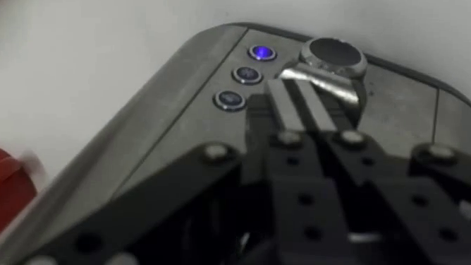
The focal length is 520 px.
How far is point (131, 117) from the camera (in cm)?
19.1
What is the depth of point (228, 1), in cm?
27.3
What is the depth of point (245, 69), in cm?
21.6
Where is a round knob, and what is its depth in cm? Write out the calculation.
Position in the image: (330, 54)
Opposite edges: (303, 46), (366, 65)
Span in the image = √((366 − 303)² + (65 − 46)²) = 66 px
Physical span ≈ 2.5 cm
Distance = focal length × physical span ÷ span in the image = 520 × 2.5 ÷ 66 = 19.7 cm
